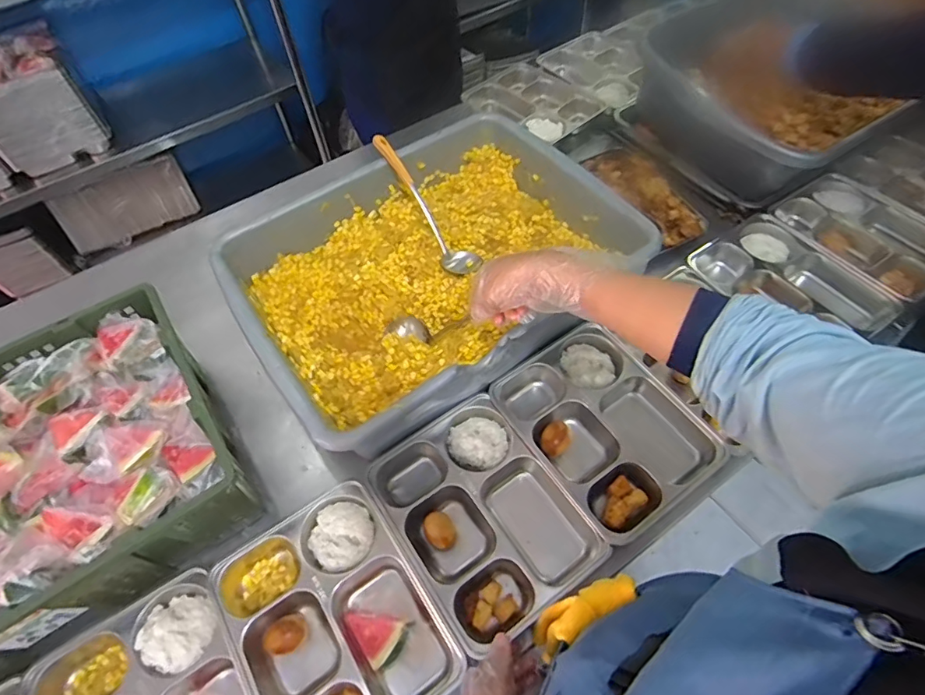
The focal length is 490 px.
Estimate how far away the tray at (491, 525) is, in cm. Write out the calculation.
Edges: (414, 435), (533, 622)
Real size ≈ 30.2 cm
Apparent size = √((533 - 414)² + (622 - 435)²) = 222 px
Distance = focal length × real size / apparent size = 490 × 30.2 / 222 = 66.7 cm
